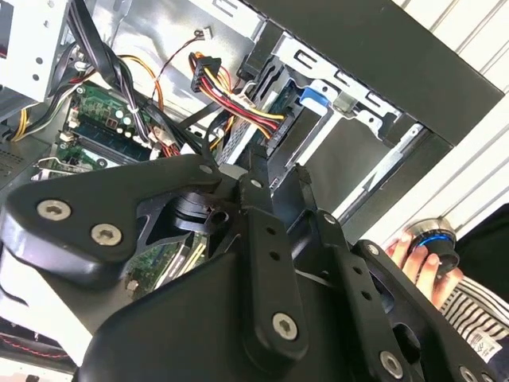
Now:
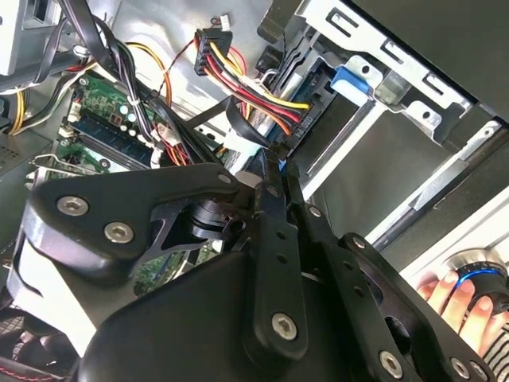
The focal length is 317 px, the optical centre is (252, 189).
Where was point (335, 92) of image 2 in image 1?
[303, 106]
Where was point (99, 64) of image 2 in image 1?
[105, 81]
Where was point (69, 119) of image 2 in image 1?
[70, 125]
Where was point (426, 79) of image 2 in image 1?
[368, 96]
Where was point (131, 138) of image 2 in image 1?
[127, 139]
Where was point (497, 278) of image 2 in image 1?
[448, 243]
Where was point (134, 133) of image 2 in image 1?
[129, 134]
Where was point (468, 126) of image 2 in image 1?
[400, 128]
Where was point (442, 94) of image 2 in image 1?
[380, 106]
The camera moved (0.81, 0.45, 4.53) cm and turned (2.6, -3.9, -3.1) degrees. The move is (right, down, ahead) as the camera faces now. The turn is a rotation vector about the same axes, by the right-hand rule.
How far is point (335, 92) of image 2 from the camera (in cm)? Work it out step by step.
Same point in image 1: (303, 106)
Lens distortion: small
Without the rotation = (303, 106) rotated by (-2.6, 3.9, 3.1) degrees = (329, 124)
Parallax in y = 124 - 92 = 32 px
Pixels from centre = 124 - 189 = -65 px
Depth = (focal length * move down - pixels from centre * move ahead) / parallax = (317 * 0.45 - (-65) * 4.53) / 32 = (142.65 - (-294.45)) / 32 = 437.1 / 32 = 13.7 cm
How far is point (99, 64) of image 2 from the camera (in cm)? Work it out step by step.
Same point in image 1: (105, 81)
Lens distortion: small
Without the rotation = (105, 81) rotated by (-2.6, 3.9, 3.1) degrees = (138, 93)
Parallax in x = 138 - 99 = 39 px
Pixels from centre = 138 - 252 = -114 px
Depth = (focal length * move right - pixels from centre * move ahead) / parallax = (317 * 0.81 - (-114) * 4.53) / 39 = (256.77 - (-516.42)) / 39 = 773.19 / 39 = 19.8 cm
